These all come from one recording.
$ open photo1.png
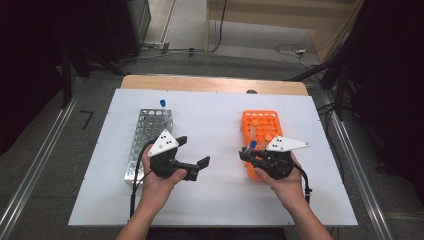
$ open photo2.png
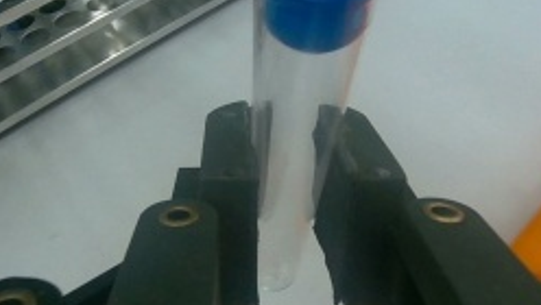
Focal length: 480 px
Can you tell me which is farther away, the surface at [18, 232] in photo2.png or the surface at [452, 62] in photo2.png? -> The surface at [452, 62] in photo2.png
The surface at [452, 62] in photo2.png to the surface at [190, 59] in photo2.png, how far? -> Roughly 6.6 inches
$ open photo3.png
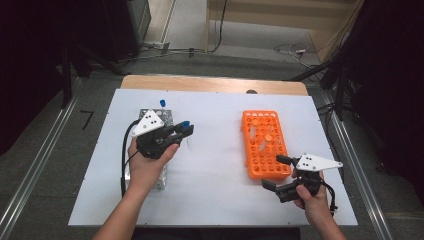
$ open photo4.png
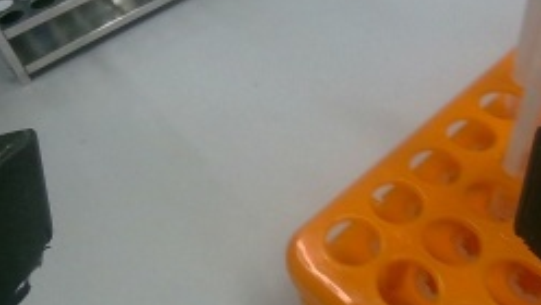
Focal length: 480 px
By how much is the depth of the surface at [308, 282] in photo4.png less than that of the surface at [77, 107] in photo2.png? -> 5.7 inches
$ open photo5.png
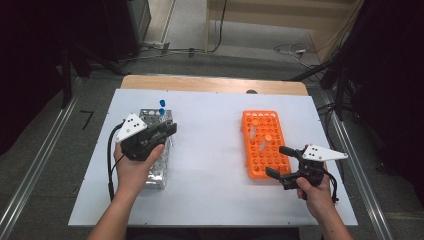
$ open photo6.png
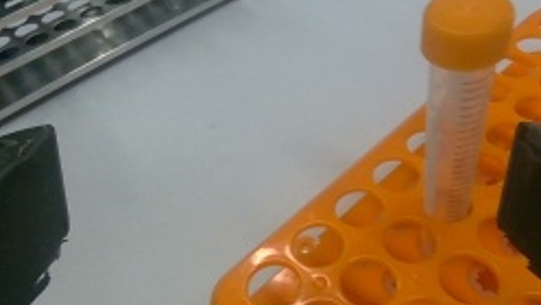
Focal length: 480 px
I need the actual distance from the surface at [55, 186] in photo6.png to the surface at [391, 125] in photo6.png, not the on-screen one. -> Roughly 9.0 inches
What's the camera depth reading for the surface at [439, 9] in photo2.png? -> Roughly 12.9 inches
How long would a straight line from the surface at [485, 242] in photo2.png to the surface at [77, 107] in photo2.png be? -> Roughly 11.1 inches
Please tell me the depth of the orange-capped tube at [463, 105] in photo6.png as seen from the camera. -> Roughly 5.1 inches
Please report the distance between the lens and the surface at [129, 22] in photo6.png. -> Roughly 15.0 inches
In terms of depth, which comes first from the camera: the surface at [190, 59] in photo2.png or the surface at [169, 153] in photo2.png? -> The surface at [169, 153] in photo2.png
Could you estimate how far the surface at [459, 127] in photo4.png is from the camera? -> Roughly 7.6 inches
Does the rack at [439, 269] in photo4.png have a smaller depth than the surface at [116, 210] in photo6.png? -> Yes
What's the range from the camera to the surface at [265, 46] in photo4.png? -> Roughly 12.9 inches
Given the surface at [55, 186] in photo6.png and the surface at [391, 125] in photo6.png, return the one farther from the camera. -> The surface at [391, 125] in photo6.png
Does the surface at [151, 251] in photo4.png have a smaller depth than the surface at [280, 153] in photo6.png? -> Yes
